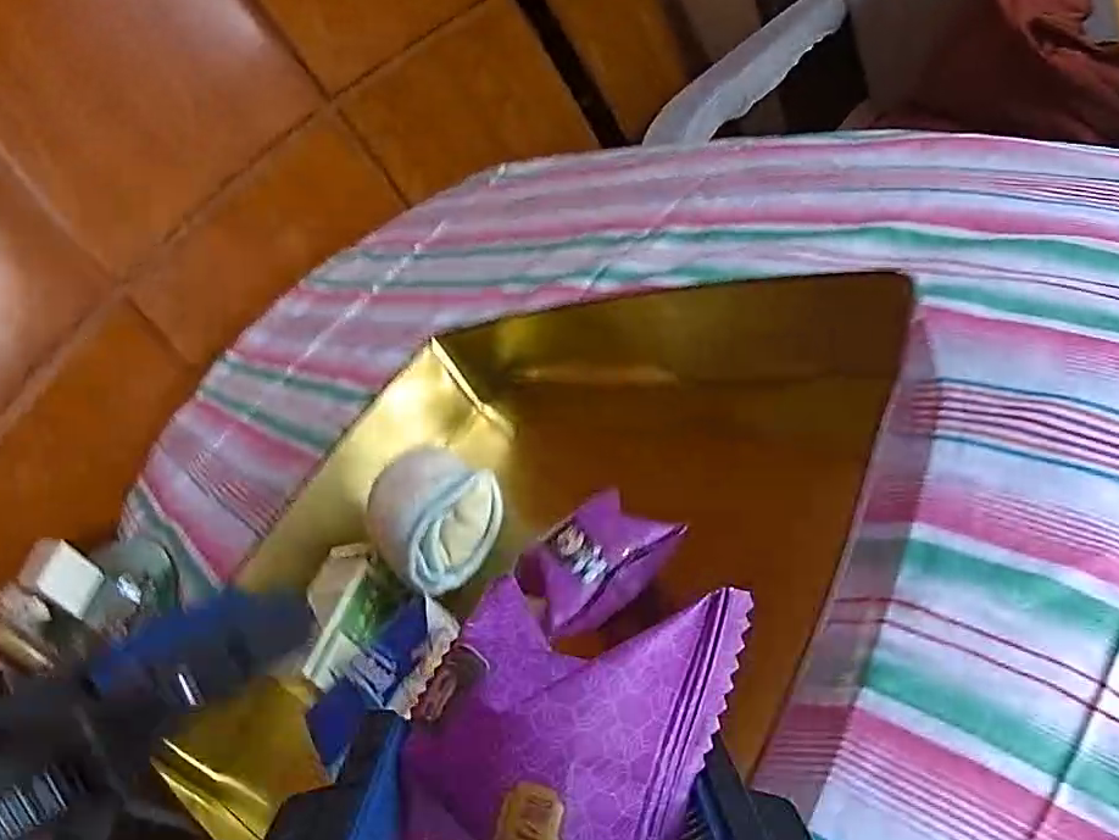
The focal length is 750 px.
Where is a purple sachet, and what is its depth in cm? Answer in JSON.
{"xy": [590, 563], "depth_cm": 24.1}
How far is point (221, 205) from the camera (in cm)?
83.8
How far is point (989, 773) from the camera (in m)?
0.166
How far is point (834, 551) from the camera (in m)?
0.242
